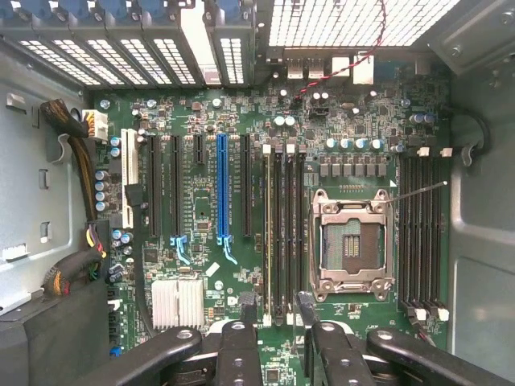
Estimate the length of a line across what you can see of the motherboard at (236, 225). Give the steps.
True size ≈ 30.9 cm
Opposite edges: (111, 228), (448, 220)
Apparent size = √((448 − 111)² + (228 − 220)²) = 337 px
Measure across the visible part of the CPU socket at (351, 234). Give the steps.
True size ≈ 8.3 cm
Opposite edges: (351, 200), (351, 292)
Apparent size = 292 − 200 = 92 px
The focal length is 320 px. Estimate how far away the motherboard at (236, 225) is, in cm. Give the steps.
Distance from the camera = focal length × true size / apparent size = 320 × 30.9 / 337 = 29.3 cm
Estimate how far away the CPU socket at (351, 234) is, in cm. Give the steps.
Distance from the camera = focal length × true size / apparent size = 320 × 8.3 / 92 = 28.9 cm
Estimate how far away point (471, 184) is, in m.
0.270
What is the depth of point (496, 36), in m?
0.190
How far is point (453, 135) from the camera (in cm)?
28.6
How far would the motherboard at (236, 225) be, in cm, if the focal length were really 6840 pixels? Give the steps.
Distance from the camera = focal length × true size / apparent size = 6840 × 30.9 / 337 = 627.2 cm
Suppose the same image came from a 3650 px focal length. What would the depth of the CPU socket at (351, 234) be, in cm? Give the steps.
Distance from the camera = focal length × true size / apparent size = 3650 × 8.3 / 92 = 329.3 cm
